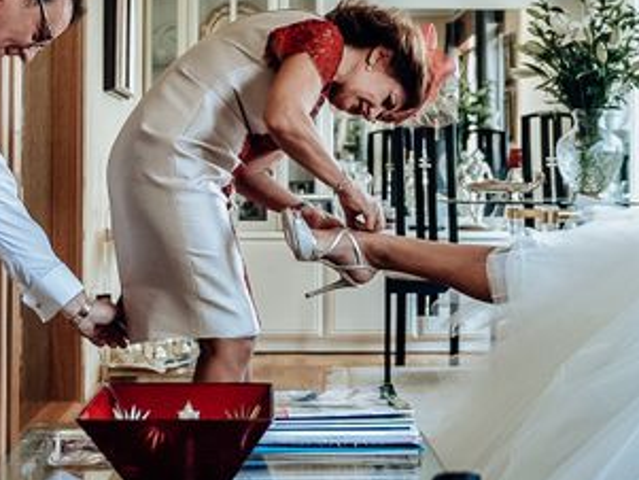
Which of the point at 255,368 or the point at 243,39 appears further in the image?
the point at 255,368

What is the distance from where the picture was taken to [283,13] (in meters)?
2.38

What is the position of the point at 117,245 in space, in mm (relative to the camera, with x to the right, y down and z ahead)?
(-418, 10, 2397)

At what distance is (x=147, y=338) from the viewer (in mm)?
2280

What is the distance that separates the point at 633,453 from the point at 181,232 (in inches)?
41.3

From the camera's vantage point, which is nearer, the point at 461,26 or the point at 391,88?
the point at 391,88

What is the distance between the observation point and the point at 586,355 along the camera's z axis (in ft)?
5.88

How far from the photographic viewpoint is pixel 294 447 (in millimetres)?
1579

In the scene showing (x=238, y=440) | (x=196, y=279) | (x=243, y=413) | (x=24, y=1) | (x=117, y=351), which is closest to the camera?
(x=238, y=440)

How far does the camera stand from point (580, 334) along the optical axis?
195cm

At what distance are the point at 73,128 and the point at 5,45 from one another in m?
2.04

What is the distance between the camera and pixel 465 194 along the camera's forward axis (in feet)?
19.1

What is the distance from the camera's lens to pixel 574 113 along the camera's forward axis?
3699mm

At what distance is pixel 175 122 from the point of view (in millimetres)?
2307

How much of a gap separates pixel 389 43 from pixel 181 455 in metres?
1.28

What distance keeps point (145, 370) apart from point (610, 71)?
226cm

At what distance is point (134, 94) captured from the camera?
18.4 ft

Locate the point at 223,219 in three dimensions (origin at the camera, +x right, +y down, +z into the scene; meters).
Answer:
(-0.20, -0.04, 2.36)

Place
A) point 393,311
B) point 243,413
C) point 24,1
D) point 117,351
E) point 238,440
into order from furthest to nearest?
point 393,311 → point 117,351 → point 24,1 → point 243,413 → point 238,440

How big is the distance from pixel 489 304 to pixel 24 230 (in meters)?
0.94

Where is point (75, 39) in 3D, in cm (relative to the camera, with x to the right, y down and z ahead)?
(-85, -70, 397)

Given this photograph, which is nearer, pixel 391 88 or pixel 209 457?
pixel 209 457

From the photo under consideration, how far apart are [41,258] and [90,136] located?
2.10 meters
